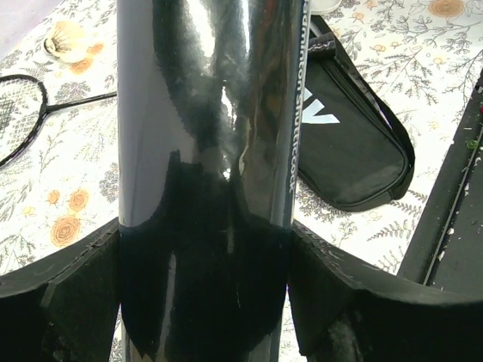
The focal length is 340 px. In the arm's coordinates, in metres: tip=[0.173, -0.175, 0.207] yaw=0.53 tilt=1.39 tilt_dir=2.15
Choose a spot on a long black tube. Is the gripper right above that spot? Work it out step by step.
Long black tube: pixel (212, 46)
Spot straight below the gripper: (204, 226)
Gap right in the picture ≈ 0.020 m
Gap up in the picture ≈ 0.017 m
Picture right, in the arm's axes = (cos(yaw), sin(yaw)) = (cos(0.53), sin(0.53)) = (0.863, 0.506)
Picture up, in the arm's axes = (-sin(yaw), cos(yaw)) = (-0.506, 0.863)
Move = gap right * picture right + gap up * picture up = 0.020 * (0.863, 0.506) + 0.017 * (-0.506, 0.863) = (0.009, 0.025) m
Goal = tip + move = (0.173, -0.175) + (0.009, 0.025) = (0.182, -0.150) m
Distance to move = sqrt(0.009^2 + 0.025^2) = 0.027 m
Lined up (within 0.02 m)? 0.027 >= 0.02, so no
